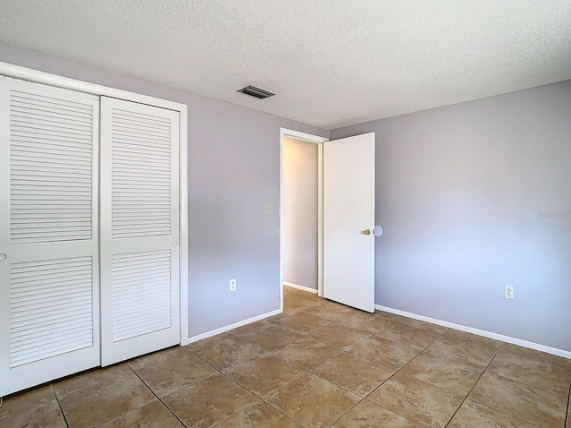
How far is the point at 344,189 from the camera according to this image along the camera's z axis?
12.5ft

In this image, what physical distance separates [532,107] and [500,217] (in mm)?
965

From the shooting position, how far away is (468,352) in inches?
103

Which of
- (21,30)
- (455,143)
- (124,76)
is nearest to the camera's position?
(21,30)

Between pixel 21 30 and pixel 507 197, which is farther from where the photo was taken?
pixel 507 197

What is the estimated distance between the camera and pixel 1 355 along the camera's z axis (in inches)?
76.4

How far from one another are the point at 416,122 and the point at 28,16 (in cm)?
325

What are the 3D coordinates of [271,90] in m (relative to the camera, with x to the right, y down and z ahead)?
(-0.13, -1.08, 2.74)

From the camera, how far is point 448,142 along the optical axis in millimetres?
3149

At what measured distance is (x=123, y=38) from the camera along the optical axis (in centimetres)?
188

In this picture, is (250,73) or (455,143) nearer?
(250,73)

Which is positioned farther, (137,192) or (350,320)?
(350,320)

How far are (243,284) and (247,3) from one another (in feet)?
7.94

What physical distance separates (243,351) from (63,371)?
1272mm

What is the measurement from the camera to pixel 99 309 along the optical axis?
2.31m

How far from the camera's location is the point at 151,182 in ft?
8.34

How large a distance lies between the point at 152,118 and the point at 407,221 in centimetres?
273

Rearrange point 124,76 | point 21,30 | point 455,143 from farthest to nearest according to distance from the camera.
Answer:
1. point 455,143
2. point 124,76
3. point 21,30

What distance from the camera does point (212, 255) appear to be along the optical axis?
293 cm

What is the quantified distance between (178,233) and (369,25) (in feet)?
6.81

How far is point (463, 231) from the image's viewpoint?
3.06 m

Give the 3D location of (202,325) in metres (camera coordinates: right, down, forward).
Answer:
(-0.76, 1.02, 2.87)

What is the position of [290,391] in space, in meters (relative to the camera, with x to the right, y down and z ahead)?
(0.03, 1.16, 2.05)
